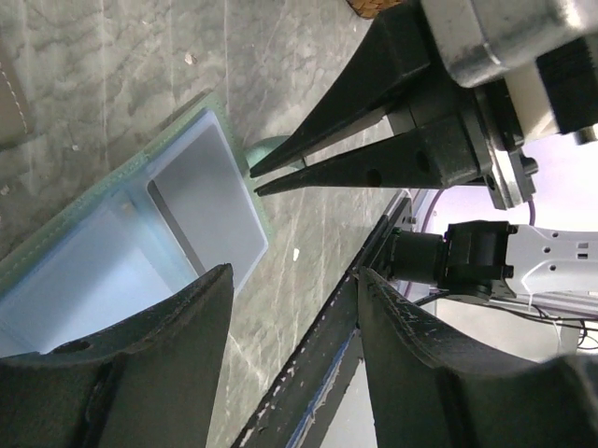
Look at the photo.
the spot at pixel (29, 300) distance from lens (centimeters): 14.0
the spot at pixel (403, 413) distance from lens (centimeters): 7.7
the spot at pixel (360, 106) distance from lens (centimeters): 15.2
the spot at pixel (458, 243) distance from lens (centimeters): 44.7
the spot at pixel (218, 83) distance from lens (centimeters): 21.8
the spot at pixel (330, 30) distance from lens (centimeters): 32.7
